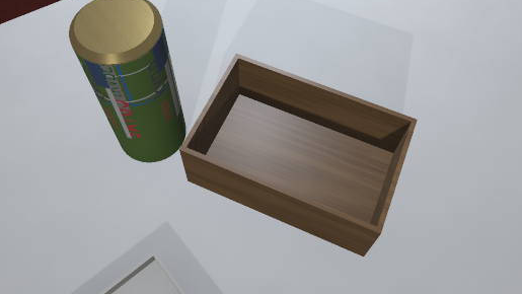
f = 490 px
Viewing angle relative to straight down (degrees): 27
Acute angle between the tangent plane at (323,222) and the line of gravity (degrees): 0
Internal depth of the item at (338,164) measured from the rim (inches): 2
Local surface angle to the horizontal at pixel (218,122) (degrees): 88
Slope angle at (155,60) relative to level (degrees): 90
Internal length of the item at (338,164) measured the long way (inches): 5
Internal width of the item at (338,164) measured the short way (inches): 3
